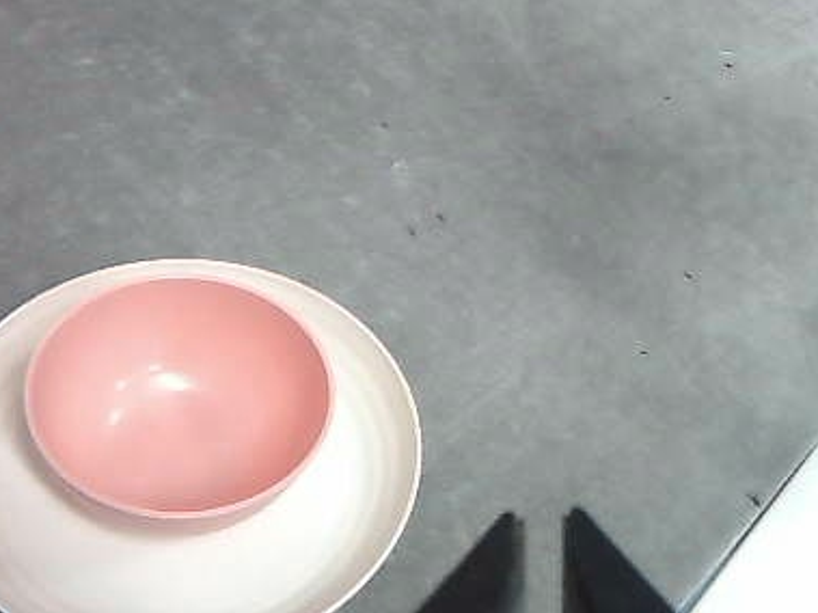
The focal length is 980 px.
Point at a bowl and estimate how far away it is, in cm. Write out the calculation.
Position in the image: (178, 396)
Edges: (176, 279), (176, 514)
Size in the image = 514 - 279 = 235 px
Actual size: about 11.1 cm
Depth = focal length * actual size / size in the image = 980 * 11.1 / 235 = 46.3 cm
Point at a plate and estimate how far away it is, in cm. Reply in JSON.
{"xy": [165, 586], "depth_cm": 41.1}
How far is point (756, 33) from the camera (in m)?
0.87
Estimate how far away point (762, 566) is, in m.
0.52
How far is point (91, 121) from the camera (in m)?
0.56
